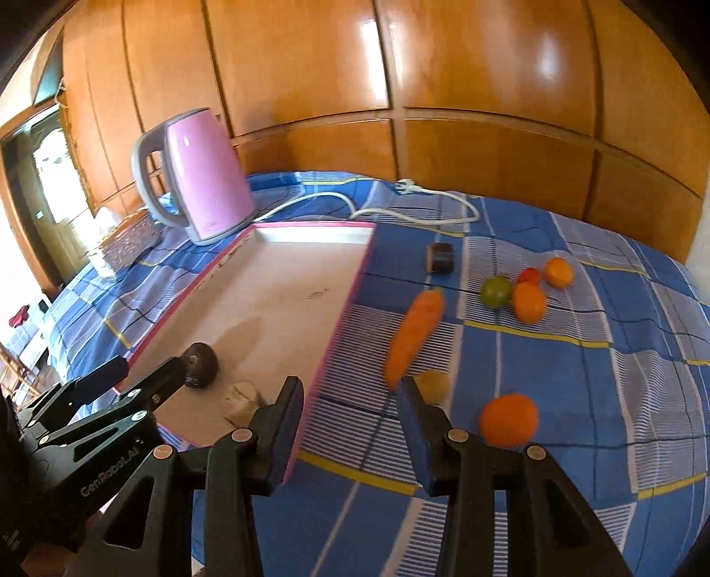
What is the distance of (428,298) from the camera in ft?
0.735

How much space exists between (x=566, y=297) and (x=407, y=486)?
260mm

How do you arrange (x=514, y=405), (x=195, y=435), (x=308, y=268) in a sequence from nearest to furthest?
(x=514, y=405), (x=195, y=435), (x=308, y=268)

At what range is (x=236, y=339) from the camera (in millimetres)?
247

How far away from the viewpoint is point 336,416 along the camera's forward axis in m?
0.183

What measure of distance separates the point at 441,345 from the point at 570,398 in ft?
0.409

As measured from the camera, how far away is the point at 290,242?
376 millimetres

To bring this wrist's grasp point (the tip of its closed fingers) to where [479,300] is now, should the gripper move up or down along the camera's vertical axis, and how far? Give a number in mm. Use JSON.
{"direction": "up", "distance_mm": 46}

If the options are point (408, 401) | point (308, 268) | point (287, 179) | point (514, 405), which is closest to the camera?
point (408, 401)

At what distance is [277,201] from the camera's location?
0.521 metres

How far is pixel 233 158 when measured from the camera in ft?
1.289

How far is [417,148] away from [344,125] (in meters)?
0.144

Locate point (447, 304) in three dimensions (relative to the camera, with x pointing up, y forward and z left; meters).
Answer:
(0.005, 0.255, -0.098)

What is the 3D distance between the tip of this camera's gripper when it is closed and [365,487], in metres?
0.074

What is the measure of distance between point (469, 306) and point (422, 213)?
0.185 metres

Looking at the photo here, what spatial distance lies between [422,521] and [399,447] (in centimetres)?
5.3

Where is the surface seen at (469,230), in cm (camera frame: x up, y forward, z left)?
(10.6, 33.0, -16.3)

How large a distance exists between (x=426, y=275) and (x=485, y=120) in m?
0.322

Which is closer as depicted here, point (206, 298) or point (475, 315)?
point (475, 315)

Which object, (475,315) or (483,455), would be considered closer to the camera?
(483,455)

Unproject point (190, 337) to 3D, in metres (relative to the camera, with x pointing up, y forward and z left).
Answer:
(-0.030, 0.256, 0.168)

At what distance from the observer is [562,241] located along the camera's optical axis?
0.302 meters

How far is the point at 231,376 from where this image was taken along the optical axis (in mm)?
216

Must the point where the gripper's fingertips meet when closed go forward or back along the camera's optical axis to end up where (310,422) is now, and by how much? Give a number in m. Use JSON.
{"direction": "forward", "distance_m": 0.052}

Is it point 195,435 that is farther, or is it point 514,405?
point 195,435

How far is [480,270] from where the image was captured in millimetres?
285

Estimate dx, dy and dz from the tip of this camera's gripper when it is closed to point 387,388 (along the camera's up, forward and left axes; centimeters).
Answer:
(-2.2, 6.7, -2.8)
